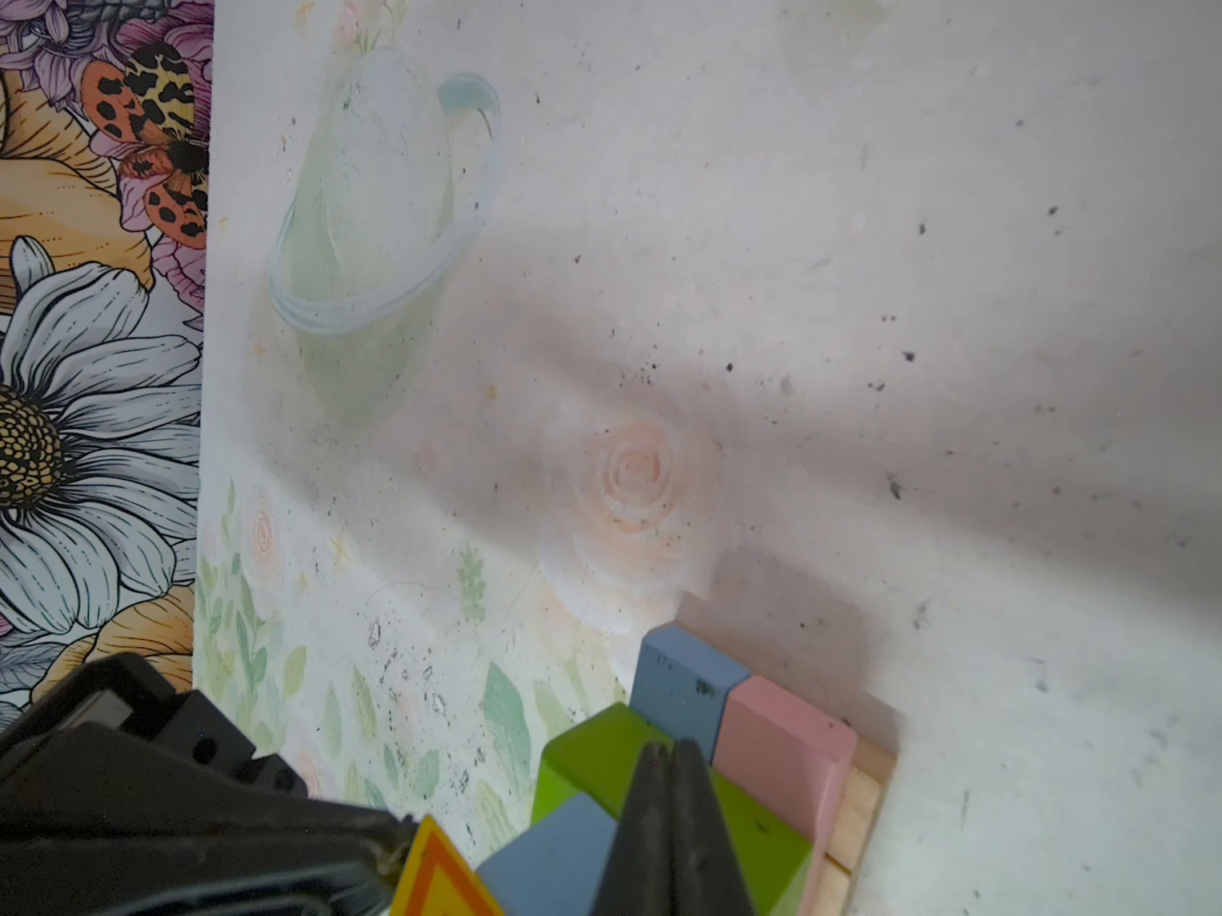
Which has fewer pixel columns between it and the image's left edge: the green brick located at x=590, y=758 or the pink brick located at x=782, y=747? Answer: The green brick
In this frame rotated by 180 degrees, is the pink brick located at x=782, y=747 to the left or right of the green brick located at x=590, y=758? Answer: Left
